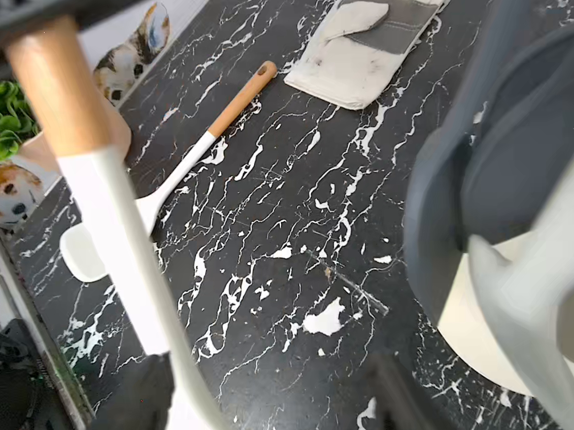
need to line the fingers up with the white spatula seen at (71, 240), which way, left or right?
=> Left.
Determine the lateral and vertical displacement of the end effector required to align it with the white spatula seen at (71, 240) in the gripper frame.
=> Left by 24.5 centimetres; down by 16.1 centimetres.
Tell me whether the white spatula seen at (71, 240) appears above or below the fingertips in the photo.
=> Above.
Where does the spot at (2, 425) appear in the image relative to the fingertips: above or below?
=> Below.
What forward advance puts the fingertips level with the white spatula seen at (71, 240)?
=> 27.1 centimetres.
